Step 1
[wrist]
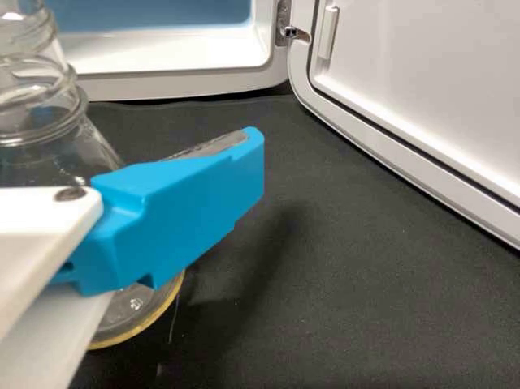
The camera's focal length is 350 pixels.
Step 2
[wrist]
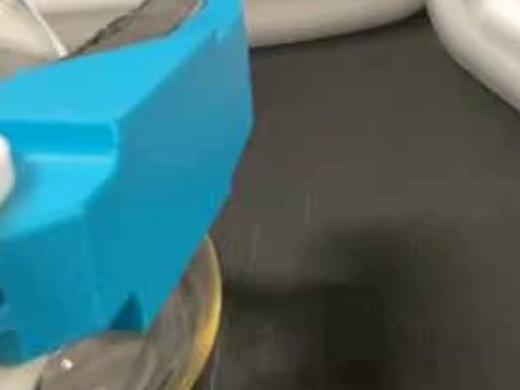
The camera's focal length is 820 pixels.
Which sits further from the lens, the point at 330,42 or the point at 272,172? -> The point at 330,42.
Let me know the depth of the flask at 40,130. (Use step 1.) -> 10.7 centimeters.
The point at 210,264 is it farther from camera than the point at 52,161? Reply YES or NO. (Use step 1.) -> YES.
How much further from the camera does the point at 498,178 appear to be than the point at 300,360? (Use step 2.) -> 4.3 centimeters.
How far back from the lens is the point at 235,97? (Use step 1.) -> 32.3 centimeters.
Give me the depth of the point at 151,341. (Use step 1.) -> 16.8 centimeters.
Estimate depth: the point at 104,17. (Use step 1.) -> 35.2 centimeters.
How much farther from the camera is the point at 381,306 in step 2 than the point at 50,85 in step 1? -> 13.8 centimeters.
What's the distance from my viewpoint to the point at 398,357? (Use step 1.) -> 16.4 centimeters.
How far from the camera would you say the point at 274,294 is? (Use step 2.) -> 25.1 centimeters.
